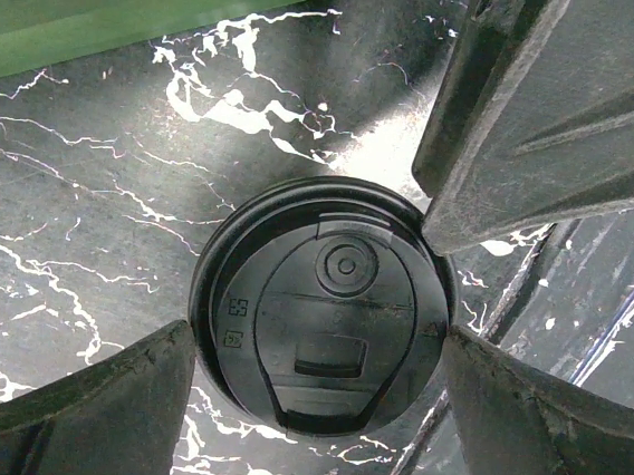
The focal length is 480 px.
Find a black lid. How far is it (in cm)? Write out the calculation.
Location: (322, 300)
Edges: (281, 428), (358, 181)
Apparent size = √((358 − 281)² + (428 − 181)²) = 259 px
True size ≈ 7.9 cm
Depth = focal length × true size ÷ apparent size = 480 × 7.9 ÷ 259 = 14.6 cm
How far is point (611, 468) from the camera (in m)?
0.061
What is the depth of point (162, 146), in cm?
23.5
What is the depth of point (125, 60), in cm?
22.1
